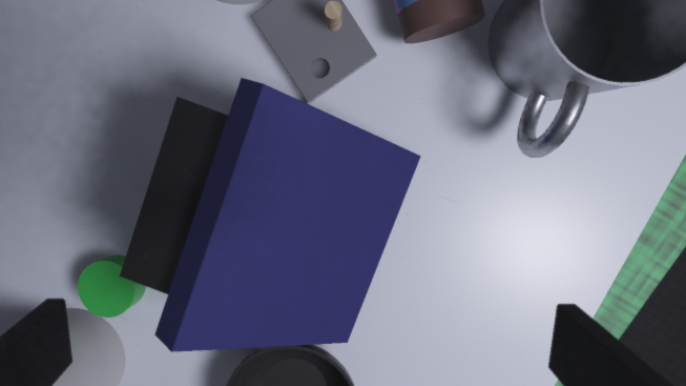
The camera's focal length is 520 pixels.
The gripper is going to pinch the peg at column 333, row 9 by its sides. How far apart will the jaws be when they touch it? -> 1 cm
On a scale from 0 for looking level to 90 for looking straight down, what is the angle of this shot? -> 86°
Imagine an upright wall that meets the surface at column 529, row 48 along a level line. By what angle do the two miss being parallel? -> 2°
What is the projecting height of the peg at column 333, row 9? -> 3 cm
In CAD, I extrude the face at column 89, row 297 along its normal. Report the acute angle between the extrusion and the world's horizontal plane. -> 90°
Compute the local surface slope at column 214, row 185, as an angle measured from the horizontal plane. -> 41°
